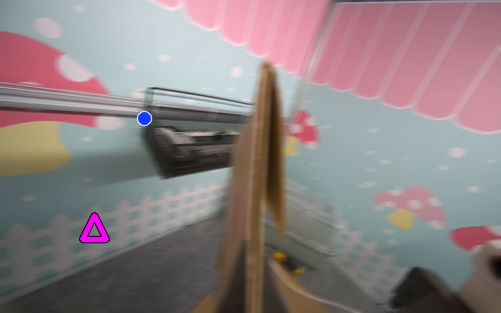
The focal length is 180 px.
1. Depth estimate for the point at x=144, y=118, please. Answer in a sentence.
Its depth is about 44.7 cm.
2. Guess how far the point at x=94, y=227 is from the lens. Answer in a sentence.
I'd estimate 46.5 cm.
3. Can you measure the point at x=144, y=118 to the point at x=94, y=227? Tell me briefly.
30.6 cm
